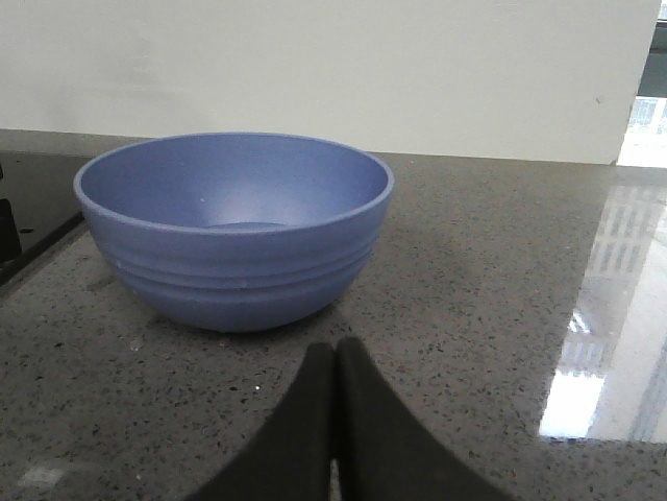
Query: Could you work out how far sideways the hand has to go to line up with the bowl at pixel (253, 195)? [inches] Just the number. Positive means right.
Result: -2.0
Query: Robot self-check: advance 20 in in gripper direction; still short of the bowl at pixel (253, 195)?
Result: no
